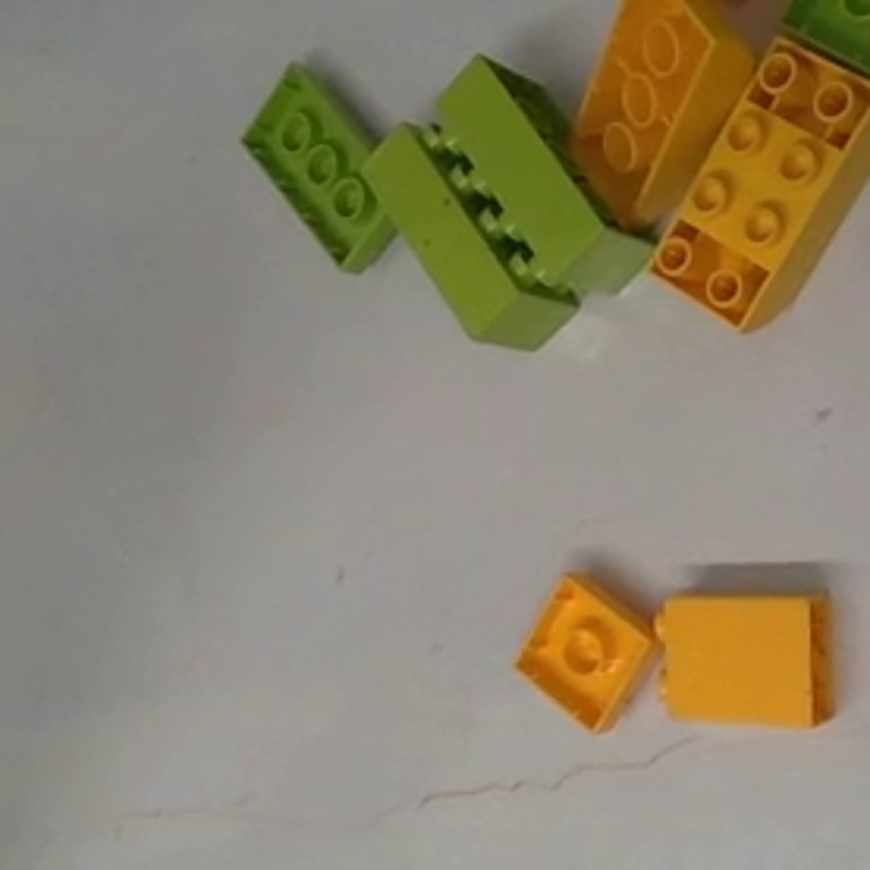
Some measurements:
A curtain drawn sideways across the camera's view hides the lime green lego located at 478,262 sooner than the green brick located at 303,136. Was it drawn from the left or right? Right.
If the green brick located at 303,136 tows the lime green lego located at 478,262 behind it, which way is the pair heading in the image, right or left? Left.
